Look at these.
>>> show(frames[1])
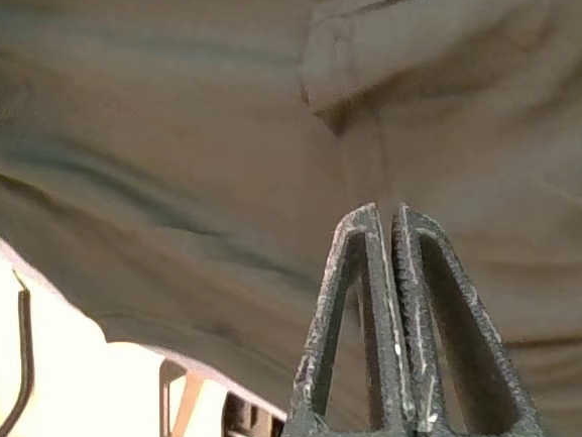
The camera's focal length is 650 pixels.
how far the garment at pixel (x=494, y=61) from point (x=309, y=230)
10.6 cm
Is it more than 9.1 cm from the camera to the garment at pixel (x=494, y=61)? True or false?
True
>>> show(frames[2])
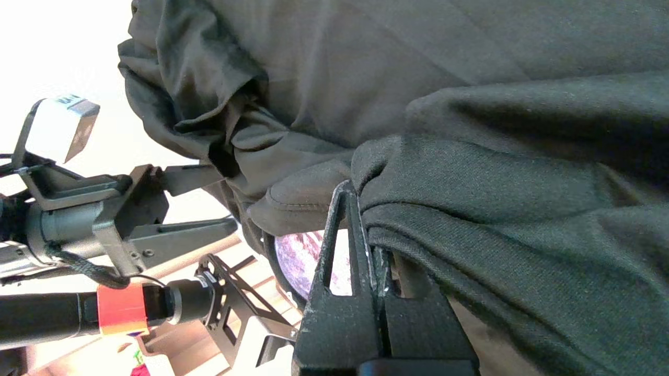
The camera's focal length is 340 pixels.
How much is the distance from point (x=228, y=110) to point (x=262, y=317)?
44.3 cm
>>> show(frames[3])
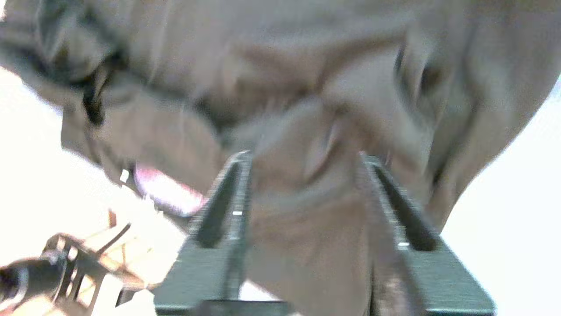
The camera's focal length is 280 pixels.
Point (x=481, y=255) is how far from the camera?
19.0 cm
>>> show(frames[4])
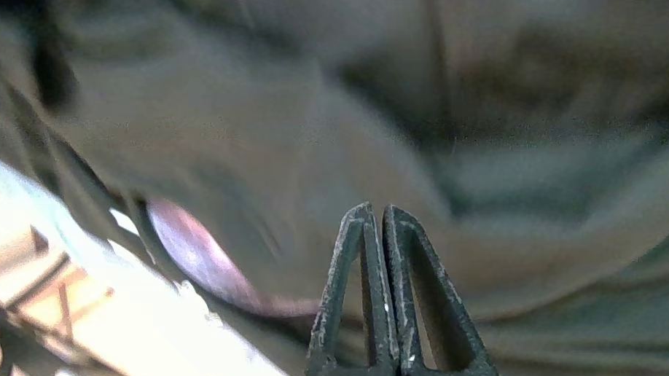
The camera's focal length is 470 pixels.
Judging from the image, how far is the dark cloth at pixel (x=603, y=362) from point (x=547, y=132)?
8.1 cm
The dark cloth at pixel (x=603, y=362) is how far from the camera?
15.3 cm
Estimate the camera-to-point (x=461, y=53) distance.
15.1 cm
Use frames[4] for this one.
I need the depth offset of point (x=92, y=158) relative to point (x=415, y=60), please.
5.6 cm
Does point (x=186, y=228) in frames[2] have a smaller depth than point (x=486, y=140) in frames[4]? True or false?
False
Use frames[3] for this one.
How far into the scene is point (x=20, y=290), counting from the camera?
54.1 cm
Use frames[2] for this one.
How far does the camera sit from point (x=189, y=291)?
63.6 cm
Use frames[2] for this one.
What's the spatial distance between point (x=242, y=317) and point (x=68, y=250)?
39.2 cm
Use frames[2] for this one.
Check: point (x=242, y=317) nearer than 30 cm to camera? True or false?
False
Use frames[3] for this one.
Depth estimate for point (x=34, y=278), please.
55.6 cm
